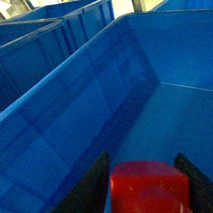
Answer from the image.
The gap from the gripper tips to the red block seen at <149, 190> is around 2.8 centimetres.
